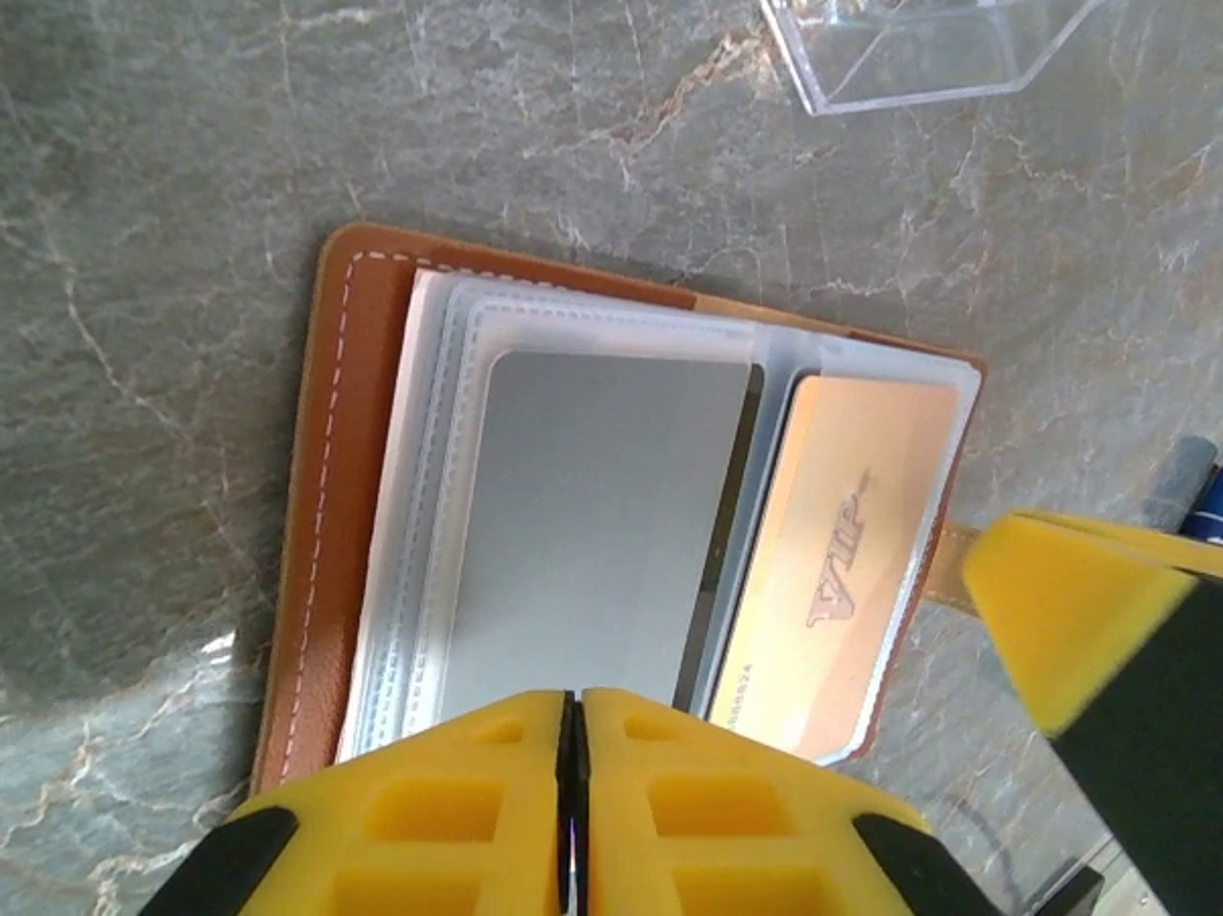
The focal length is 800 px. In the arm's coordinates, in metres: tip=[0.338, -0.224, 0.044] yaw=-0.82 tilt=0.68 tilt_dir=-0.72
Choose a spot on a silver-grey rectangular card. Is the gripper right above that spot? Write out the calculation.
Silver-grey rectangular card: at (604, 520)
Where the gripper would land: (470, 634)
Offset right in the picture ~ 0.024 m
Offset up in the picture ~ 0.011 m
Picture right, in the arm's axes = (cos(yaw), sin(yaw)) = (cos(-0.82), sin(-0.82)) = (0.682, -0.731)
Picture up, in the arm's axes = (-sin(yaw), cos(yaw)) = (0.731, 0.682)
Move = offset right * picture right + offset up * picture up = 0.024 * (0.682, -0.731) + 0.011 * (0.731, 0.682) = (0.024, -0.010) m
New position = tip + move = (0.338, -0.224) + (0.024, -0.010) = (0.362, -0.234) m
Distance to move = sqrt(0.024**2 + (-0.010)**2) = 0.026 m
Lined up (within 0.02 m)? 0.026 >= 0.02, so no
